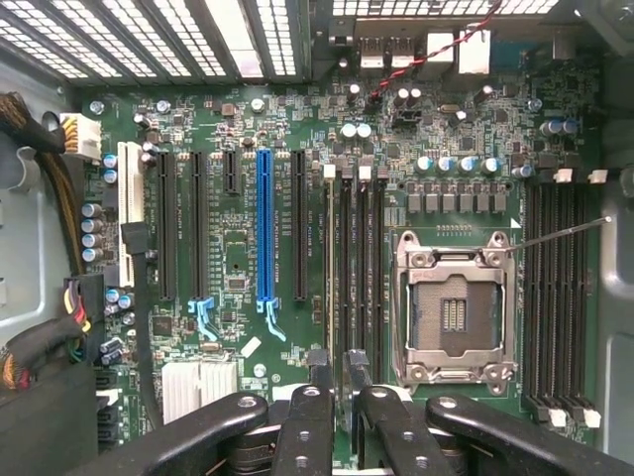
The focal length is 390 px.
The spot at <249, 164> is at a depth of 25 cm.
A straight line from the spot at <19, 217> to the spot at <384, 301> would be 21 cm long.
Seen from the camera, the spot at <249, 131> lies at a depth of 24 cm.
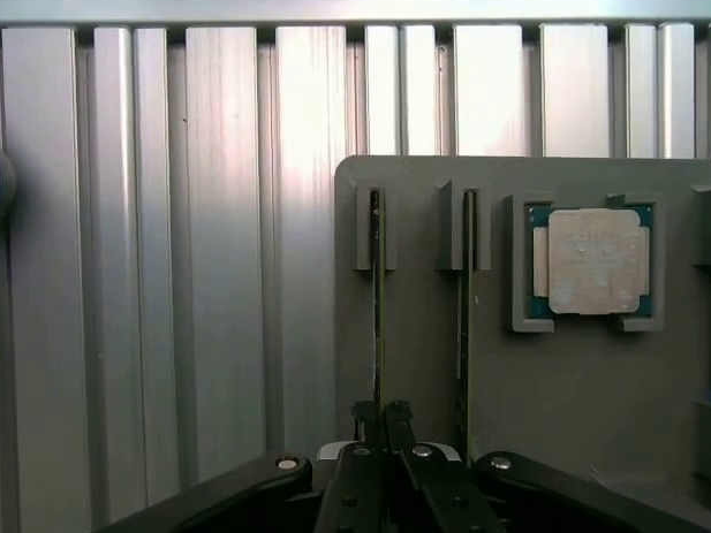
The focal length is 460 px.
The spot at <516, 187> is at a depth of 20 cm.
A straight line from the spot at <120, 28> to the spot at <667, 275> would be 26 cm long.
Seen from the camera, the spot at <231, 343> lies at a depth of 20 cm.
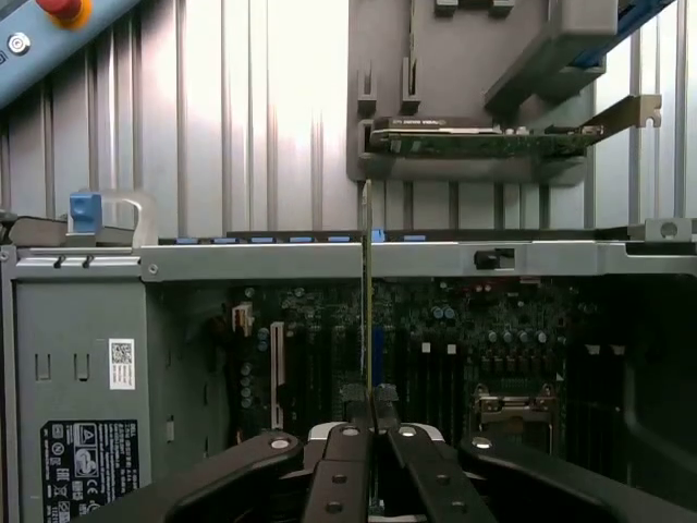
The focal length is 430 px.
The spot at <68, 132> is at a depth of 37 cm.
A straight line from the spot at <59, 211> to the spot at <278, 461> would be 38 cm long.
Seen from the camera, the spot at <59, 211> lies at a depth of 38 cm.
